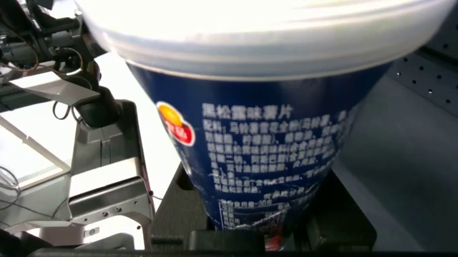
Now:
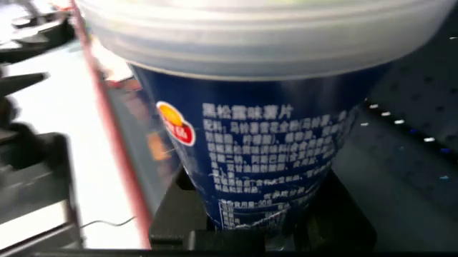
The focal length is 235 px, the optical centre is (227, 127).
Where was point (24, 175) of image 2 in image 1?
[102, 133]
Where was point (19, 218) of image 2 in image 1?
[100, 168]
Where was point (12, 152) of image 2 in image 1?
[94, 111]
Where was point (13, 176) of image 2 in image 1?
[94, 133]
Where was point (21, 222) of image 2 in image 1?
[102, 171]
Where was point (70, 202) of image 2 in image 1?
[141, 159]
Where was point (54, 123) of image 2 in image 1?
[123, 91]
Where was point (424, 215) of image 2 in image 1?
out of view
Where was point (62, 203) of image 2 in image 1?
[134, 159]
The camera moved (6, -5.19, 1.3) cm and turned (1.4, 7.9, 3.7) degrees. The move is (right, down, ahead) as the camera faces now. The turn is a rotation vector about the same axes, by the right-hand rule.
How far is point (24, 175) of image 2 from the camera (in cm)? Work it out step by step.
Match in image 1: (102, 133)
Lens distortion: small
With the camera's turn undone = (102, 133) rotated by (-1.4, -7.9, -3.7) degrees = (58, 149)
Shift in x = 58 - 24 = 34 px
Pixels from centre = 58 - 227 = -169 px
Depth = (focal length * move right - pixels from centre * move ahead) / shift = (235 * 6 - (-169) * 1.3) / 34 = (1410 - (-219.7)) / 34 = 1629.7 / 34 = 47.9 cm
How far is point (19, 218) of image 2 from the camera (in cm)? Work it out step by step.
Match in image 1: (100, 168)
Lens distortion: small
With the camera's turn undone = (100, 168) rotated by (-1.4, -7.9, -3.7) degrees = (57, 188)
Shift in x = 57 - 19 = 38 px
Pixels from centre = 57 - 227 = -170 px
Depth = (focal length * move right - pixels from centre * move ahead) / shift = (235 * 6 - (-170) * 1.3) / 38 = (1410 - (-221)) / 38 = 1631 / 38 = 42.9 cm
